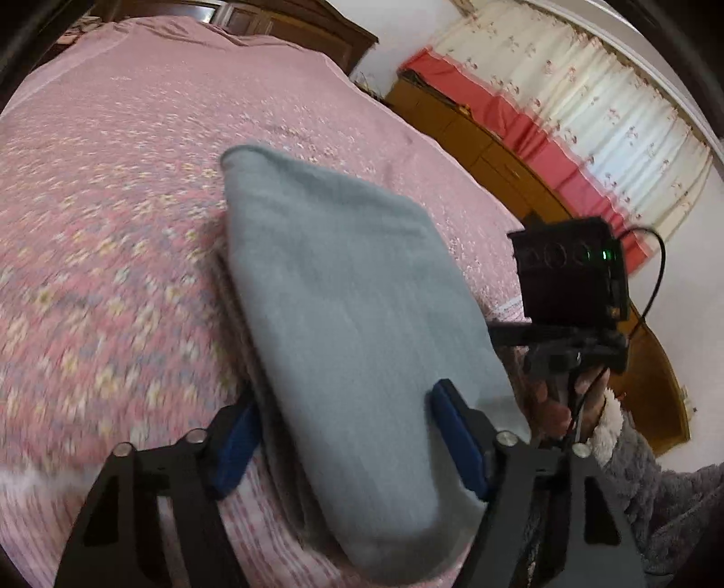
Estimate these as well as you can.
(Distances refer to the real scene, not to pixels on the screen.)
Between the point at (234, 308) and the point at (156, 213), what's the distance?
Approximately 9 cm.
closer to camera: the point at (156, 213) or the point at (377, 88)?
Should be the point at (156, 213).
Answer this for the image: the point at (213, 255) closer to the camera than the point at (231, 356)?
No.
How far away from the viewer does the point at (234, 308) sit?
Somewhere near 13 cm.
Compute the depth of the point at (345, 440) in camera coordinates.
Approximately 9 cm.
